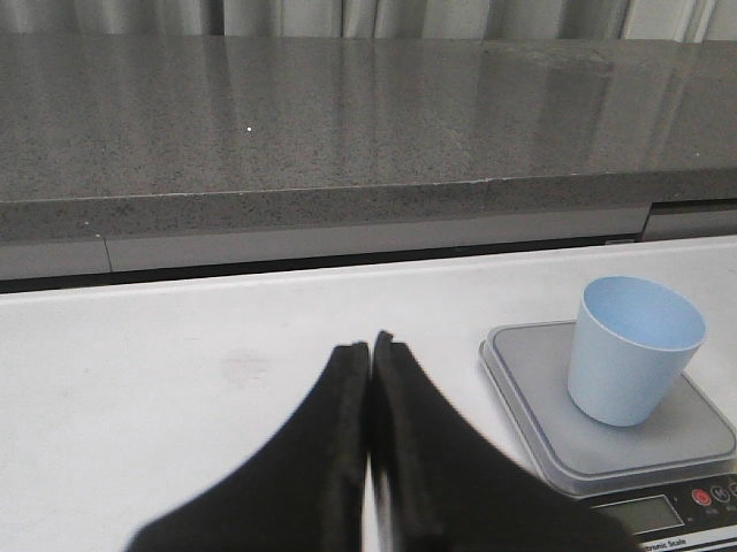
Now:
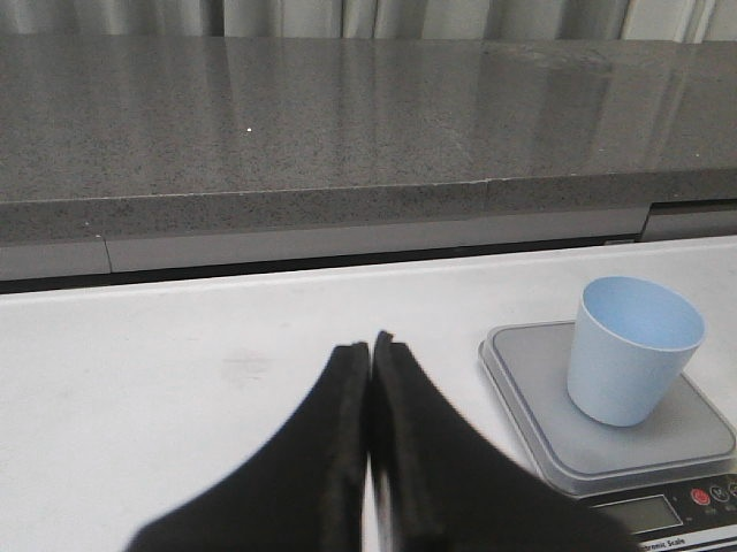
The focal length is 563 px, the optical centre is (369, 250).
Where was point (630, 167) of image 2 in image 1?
[631, 166]
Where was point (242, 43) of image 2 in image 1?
[242, 42]
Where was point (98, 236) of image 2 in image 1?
[98, 235]
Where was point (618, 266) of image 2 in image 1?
[619, 265]
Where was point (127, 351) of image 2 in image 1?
[127, 351]
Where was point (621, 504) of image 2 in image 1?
[622, 504]
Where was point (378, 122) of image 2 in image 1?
[378, 121]
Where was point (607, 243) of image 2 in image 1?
[607, 242]
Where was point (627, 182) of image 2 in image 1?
[627, 181]
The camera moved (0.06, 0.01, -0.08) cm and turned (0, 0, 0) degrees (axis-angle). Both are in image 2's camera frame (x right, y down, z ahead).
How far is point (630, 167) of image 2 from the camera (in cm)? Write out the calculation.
Same point in image 1: (631, 166)
Lens distortion: small
With the camera's turn undone = (631, 166) rotated by (0, 0, 0) degrees = (631, 166)
Shift in x = 631 - 630 = 1 px, too small to triangulate
Depth ≈ 62.1 cm
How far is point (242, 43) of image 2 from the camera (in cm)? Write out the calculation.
Same point in image 1: (242, 42)
Lens distortion: small
With the camera's turn undone = (242, 42) rotated by (0, 0, 0) degrees = (242, 42)
Shift in y = 42 - 43 = -1 px, too small to triangulate
Depth ≈ 100.7 cm
